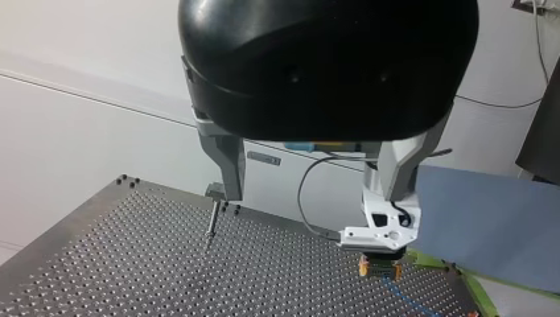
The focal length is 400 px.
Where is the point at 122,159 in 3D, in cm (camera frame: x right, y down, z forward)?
(-56.6, -4.1, 140.2)

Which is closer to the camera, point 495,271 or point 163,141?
point 495,271

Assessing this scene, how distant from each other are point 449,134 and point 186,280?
122.4cm

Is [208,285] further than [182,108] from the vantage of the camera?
No

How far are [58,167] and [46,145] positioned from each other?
83 mm

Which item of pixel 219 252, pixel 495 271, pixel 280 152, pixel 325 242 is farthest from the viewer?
pixel 280 152

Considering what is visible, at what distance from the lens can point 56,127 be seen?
4.536 ft

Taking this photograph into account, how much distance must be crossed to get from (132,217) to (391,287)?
1.728 ft

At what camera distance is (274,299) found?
666mm

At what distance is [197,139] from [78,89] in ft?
1.404

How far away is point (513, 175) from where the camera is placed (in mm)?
1567

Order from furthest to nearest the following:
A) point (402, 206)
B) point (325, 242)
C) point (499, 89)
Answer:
point (499, 89)
point (325, 242)
point (402, 206)

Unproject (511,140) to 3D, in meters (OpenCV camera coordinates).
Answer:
(0.860, -0.115, 1.525)

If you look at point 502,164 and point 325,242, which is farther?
point 502,164

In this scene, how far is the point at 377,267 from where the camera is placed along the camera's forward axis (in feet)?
2.163

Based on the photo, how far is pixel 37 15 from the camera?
1.466 metres

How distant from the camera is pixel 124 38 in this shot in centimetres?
147.3

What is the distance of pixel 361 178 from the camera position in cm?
138.9

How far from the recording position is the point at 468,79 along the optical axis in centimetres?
146.4

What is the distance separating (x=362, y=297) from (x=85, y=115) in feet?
3.628

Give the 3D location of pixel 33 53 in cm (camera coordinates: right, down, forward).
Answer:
(-94.7, -44.4, 151.8)

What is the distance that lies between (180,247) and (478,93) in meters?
1.244

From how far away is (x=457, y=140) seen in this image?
60.61 inches
